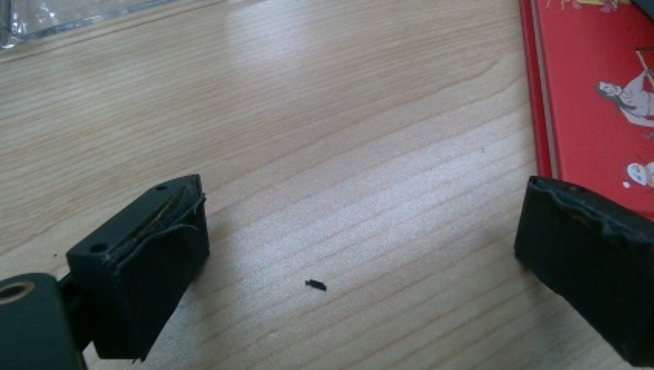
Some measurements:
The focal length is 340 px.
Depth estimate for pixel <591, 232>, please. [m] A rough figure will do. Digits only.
0.06

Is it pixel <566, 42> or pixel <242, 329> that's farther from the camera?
pixel <566, 42>

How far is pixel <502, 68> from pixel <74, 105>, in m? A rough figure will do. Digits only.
0.16

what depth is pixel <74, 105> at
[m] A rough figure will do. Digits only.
0.12

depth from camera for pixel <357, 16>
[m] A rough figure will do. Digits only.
0.14

